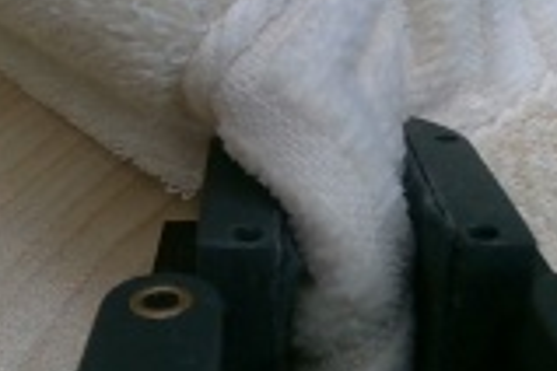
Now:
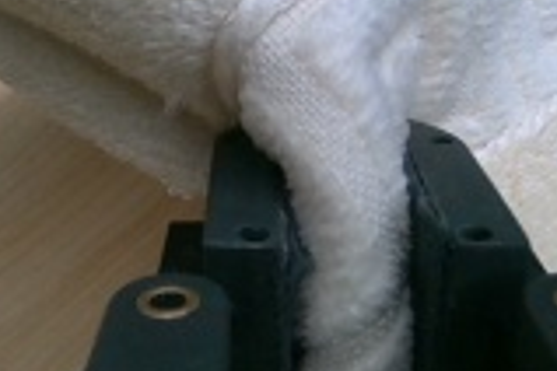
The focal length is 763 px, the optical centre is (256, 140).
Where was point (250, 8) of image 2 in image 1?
moved
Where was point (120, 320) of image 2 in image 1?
on the gripper
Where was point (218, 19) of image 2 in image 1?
moved
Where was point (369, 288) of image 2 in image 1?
moved
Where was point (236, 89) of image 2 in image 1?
moved
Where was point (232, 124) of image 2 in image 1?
moved
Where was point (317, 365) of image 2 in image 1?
moved
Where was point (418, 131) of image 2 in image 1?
moved
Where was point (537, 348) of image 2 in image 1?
on the gripper
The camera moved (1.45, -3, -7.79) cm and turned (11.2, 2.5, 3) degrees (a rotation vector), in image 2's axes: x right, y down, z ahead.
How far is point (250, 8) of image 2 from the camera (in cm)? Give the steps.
Same point in image 1: it moved, so can't triangulate
Depth ~ 8.7 cm
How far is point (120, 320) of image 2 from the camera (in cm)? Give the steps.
Same point in image 1: it moves with the camera, so can't triangulate
Depth ~ 6.8 cm
